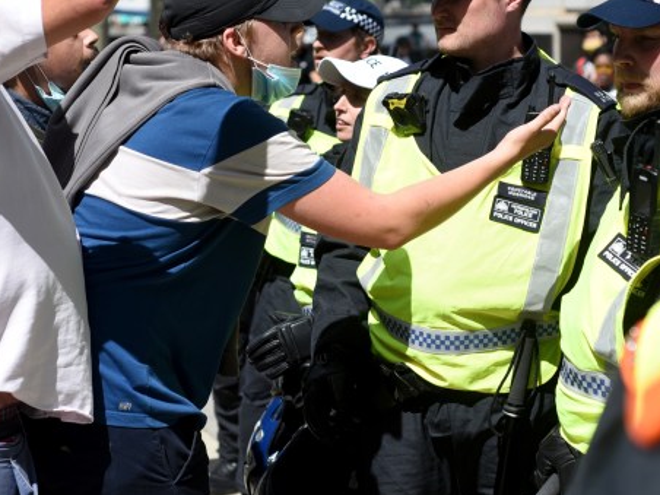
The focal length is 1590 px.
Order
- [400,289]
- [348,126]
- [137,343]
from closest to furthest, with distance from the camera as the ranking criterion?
[137,343] < [400,289] < [348,126]

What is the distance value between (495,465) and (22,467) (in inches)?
55.8

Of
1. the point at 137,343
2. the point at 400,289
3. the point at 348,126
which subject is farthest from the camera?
the point at 348,126

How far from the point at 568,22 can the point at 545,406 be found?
1124 inches

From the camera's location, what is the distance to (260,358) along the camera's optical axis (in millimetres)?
4501

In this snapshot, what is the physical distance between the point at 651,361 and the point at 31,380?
71.4 inches

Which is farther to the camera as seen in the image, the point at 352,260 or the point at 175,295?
the point at 352,260

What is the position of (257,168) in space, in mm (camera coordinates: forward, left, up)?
(3117, 142, 155)

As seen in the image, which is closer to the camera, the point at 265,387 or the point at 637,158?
the point at 637,158

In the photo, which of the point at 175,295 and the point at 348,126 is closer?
the point at 175,295

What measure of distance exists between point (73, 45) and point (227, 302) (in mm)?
1450

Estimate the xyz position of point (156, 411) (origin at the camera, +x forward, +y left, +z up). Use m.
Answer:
(3.21, 0.35, -0.33)

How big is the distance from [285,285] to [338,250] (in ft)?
7.64

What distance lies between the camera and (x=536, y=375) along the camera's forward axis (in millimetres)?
3989

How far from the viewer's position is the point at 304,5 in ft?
12.9

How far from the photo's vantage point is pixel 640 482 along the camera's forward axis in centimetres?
128

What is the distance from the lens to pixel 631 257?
11.3ft

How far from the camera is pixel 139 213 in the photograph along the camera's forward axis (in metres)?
3.16

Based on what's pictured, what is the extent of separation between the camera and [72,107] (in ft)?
11.0

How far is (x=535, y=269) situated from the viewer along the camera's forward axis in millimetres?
3943

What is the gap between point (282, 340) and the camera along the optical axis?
445 centimetres

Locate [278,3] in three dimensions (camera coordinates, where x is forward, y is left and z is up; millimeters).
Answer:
(3568, 117, 549)

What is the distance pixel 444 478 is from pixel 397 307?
0.46m
